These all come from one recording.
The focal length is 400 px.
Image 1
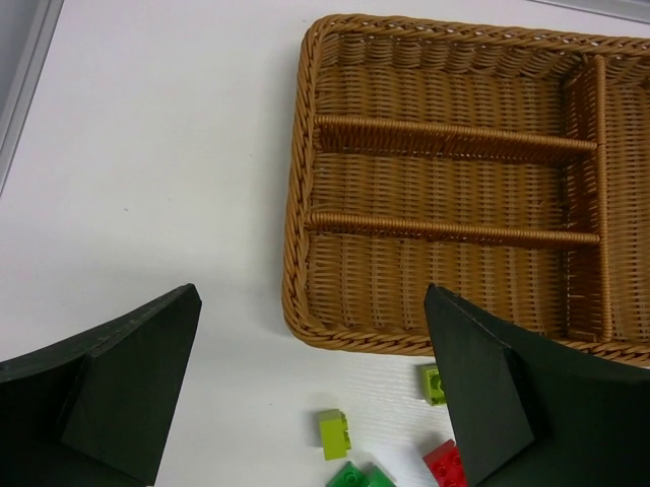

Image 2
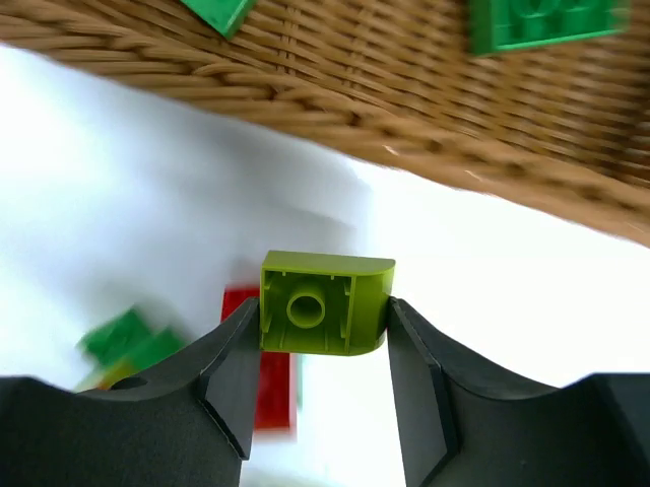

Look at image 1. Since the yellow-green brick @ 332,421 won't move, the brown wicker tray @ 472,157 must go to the left in the image to meet it.
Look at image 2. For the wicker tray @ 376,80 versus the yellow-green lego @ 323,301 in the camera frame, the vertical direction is up.
